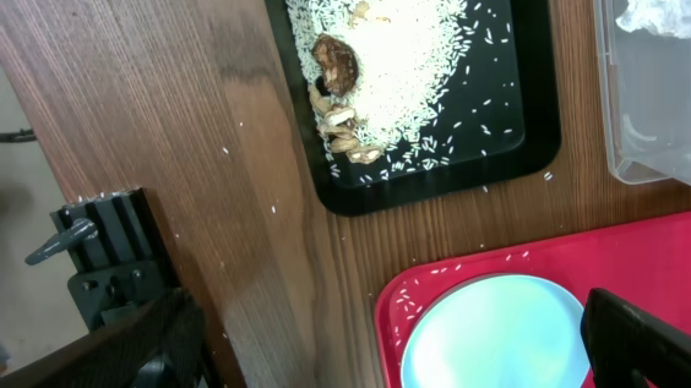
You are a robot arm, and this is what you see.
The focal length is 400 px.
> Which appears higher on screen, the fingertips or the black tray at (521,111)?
The black tray at (521,111).
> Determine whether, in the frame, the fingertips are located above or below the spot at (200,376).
Above.
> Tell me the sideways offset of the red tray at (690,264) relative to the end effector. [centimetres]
30.1 centimetres to the right.
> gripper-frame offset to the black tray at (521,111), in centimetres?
10.8 centimetres to the right, then 3.2 centimetres down, then 25.2 centimetres forward.
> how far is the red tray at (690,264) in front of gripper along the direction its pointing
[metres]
0.245 metres.
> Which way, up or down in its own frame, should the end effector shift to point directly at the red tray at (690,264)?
Down.
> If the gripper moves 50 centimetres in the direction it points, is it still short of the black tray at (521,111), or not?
No.
